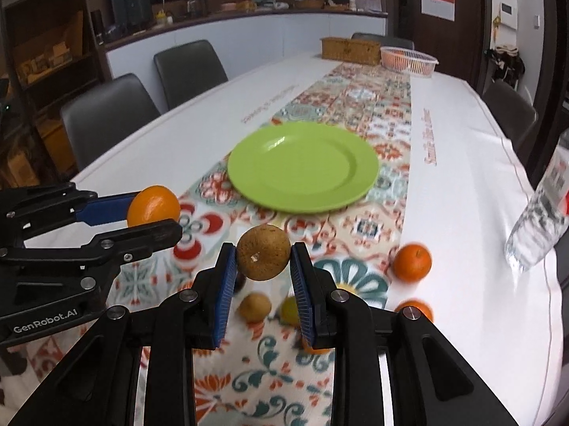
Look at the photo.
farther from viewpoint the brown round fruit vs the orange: The orange.
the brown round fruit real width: 1 in.
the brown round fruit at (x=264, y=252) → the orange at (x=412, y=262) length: 6 in.
